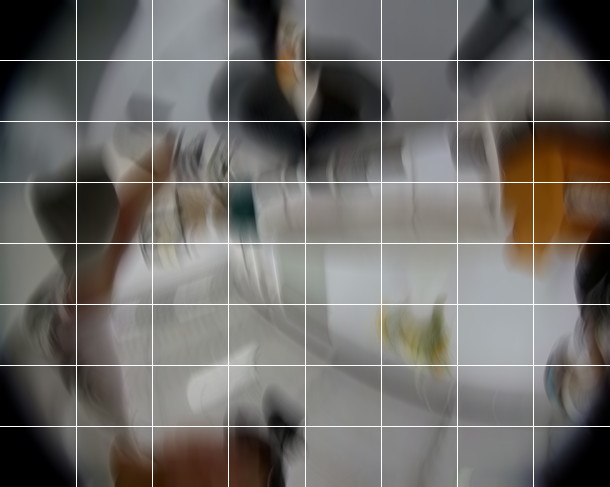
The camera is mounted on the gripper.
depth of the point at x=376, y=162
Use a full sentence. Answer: The z-distance from the camera to the point at x=376, y=162 is 1.16 metres.
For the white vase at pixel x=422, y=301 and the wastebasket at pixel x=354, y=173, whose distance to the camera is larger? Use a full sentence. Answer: Checking the white vase at pixel x=422, y=301 against the wastebasket at pixel x=354, y=173, the farther from the camera turns out to be the wastebasket.
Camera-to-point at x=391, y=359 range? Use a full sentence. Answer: From where the picture was taken, the point at x=391, y=359 is about 1.48 metres away.
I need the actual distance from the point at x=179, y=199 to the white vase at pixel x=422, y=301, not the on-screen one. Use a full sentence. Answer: The real-world distance between the point at x=179, y=199 and the white vase at pixel x=422, y=301 is approximately 2.20 metres.
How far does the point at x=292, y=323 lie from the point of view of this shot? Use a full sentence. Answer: The distance between the lens and the point at x=292, y=323 is 3.20 metres.
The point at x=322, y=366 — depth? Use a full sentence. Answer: The camera sees the point at x=322, y=366 at a depth of 2.14 metres.
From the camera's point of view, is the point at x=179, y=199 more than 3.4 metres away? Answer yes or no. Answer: No
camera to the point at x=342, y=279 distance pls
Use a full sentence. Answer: Along the camera's viewing axis, the point at x=342, y=279 is 1.82 metres out.
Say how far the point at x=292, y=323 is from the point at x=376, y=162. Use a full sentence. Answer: The actual distance between the point at x=292, y=323 and the point at x=376, y=162 is close to 3.44 metres.
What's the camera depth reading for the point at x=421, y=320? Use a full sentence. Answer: From where the picture was taken, the point at x=421, y=320 is about 0.26 metres away.
